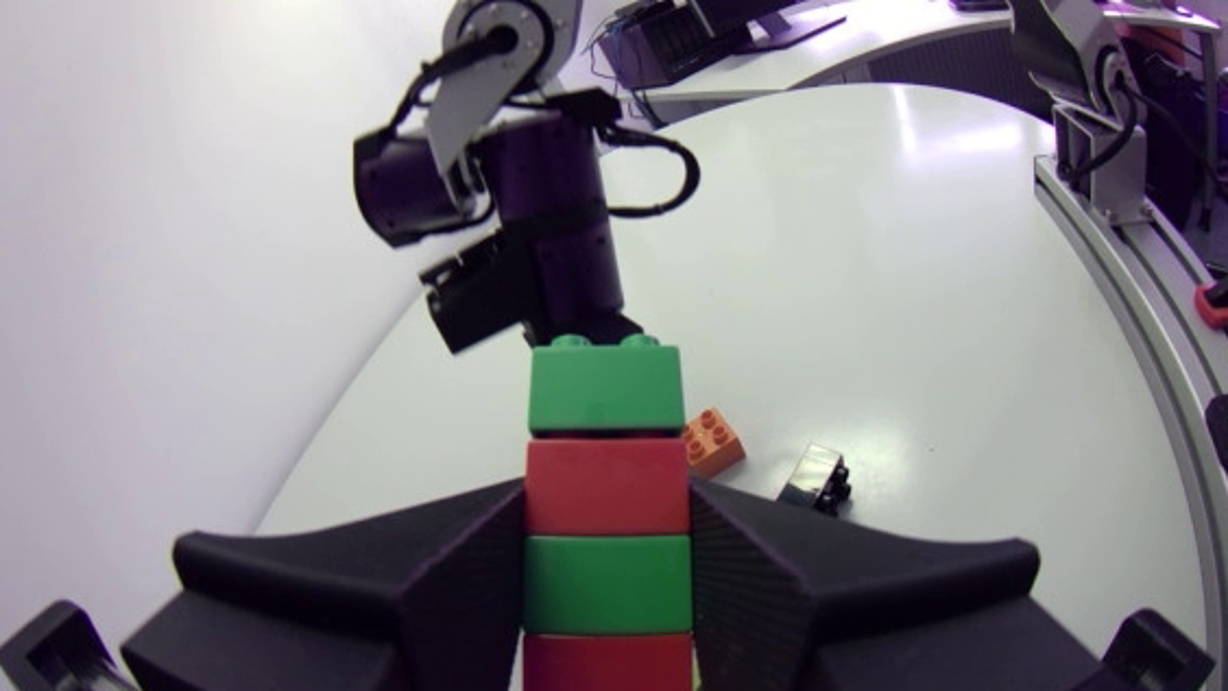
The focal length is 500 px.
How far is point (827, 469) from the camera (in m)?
0.213
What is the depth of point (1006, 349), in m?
0.227
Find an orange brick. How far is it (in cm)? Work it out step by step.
Position in the image: (716, 445)
Edges: (692, 421), (723, 467)
Size in the image = sqrt((723 - 692)**2 + (467 - 421)**2) = 55 px
True size ~ 3.3 cm
Depth = focal length * true size / size in the image = 500 * 3.3 / 55 = 30.0 cm
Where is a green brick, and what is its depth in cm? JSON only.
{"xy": [605, 580], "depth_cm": 8.9}
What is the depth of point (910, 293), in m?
0.300
